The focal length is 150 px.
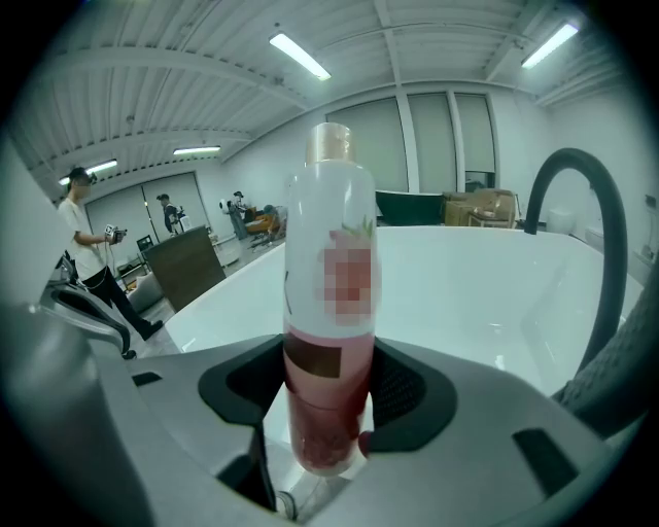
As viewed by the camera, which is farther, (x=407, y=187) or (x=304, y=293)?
(x=407, y=187)

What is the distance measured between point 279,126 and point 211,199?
332.1cm

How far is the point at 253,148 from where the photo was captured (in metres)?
3.708

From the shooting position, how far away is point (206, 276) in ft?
3.328

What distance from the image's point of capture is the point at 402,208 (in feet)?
8.049

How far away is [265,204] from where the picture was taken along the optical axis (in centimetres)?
444.4

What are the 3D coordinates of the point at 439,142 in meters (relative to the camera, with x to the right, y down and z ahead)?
(2.090, -2.245, 2.173)

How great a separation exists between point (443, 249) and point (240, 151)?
5756 mm

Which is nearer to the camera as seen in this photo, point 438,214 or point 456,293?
point 456,293

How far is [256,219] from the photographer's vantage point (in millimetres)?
4445

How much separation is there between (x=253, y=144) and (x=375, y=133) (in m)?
3.384

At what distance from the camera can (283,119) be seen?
286.2 cm

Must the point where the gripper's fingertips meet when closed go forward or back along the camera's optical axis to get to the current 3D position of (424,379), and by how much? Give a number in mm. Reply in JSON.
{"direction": "back", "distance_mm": 66}

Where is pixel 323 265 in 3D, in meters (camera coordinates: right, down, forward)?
(-0.002, 0.002, 0.064)

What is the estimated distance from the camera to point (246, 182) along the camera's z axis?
14.289ft

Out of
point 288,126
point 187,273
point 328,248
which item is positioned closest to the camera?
point 328,248

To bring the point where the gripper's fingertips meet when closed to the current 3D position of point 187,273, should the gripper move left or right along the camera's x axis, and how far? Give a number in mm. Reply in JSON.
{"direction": "left", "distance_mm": 1000}

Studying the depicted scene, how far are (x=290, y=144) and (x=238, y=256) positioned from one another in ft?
9.865

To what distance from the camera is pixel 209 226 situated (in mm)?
4560

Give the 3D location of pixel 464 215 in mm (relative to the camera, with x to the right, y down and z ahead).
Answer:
(1579, -522, 1442)

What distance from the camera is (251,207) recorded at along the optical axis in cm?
471.8

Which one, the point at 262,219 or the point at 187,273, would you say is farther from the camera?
the point at 262,219

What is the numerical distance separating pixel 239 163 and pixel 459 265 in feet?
19.265

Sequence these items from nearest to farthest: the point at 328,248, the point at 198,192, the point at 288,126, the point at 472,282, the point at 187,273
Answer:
1. the point at 328,248
2. the point at 472,282
3. the point at 187,273
4. the point at 288,126
5. the point at 198,192

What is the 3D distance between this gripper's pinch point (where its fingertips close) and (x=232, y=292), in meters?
0.427

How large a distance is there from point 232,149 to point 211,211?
217.1 cm

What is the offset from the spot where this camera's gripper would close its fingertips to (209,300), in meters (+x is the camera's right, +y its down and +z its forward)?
(-0.337, 0.061, 0.270)
